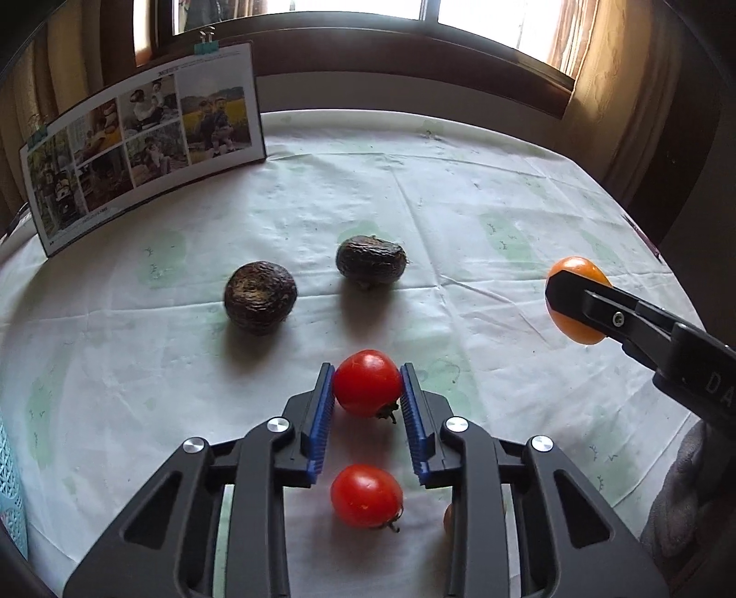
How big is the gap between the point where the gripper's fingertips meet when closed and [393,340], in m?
0.026

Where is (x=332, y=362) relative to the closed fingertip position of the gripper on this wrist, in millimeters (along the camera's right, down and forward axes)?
(-16, -5, 5)

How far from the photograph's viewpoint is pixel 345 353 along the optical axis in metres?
0.140

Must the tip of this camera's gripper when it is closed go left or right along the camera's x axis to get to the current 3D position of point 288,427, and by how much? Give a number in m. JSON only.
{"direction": "left", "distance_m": 0.022}

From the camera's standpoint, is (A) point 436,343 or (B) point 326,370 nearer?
(B) point 326,370

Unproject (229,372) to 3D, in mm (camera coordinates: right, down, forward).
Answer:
(-67, 35, 126)

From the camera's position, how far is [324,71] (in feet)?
1.520

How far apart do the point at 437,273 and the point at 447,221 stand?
63mm

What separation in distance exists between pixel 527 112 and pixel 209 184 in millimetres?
807

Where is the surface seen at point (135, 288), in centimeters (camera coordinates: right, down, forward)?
(-16.0, -0.9, 14.9)

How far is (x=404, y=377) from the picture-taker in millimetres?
111

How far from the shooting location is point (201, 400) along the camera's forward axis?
114 mm

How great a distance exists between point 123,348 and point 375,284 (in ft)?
0.522

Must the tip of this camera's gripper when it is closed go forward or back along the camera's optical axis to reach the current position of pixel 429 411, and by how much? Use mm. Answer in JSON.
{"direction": "back", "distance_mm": 42}

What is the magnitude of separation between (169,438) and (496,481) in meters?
0.136

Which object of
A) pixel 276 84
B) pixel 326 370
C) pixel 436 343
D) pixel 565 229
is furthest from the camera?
pixel 276 84

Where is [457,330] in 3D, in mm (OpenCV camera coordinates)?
(52, 16, 154)

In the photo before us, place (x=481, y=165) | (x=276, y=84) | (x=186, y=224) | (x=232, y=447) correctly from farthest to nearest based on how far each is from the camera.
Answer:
1. (x=276, y=84)
2. (x=481, y=165)
3. (x=186, y=224)
4. (x=232, y=447)

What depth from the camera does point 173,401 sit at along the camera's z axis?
0.111m

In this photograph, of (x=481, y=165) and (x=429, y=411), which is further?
(x=481, y=165)

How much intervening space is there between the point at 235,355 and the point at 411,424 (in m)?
0.093

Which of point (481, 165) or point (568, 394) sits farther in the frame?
point (481, 165)

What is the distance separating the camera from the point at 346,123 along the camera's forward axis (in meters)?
0.316

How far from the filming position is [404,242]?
19.4cm

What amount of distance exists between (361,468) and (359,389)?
1.25 inches

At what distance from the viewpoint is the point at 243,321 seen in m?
0.128

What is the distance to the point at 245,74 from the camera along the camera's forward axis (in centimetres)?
19.7
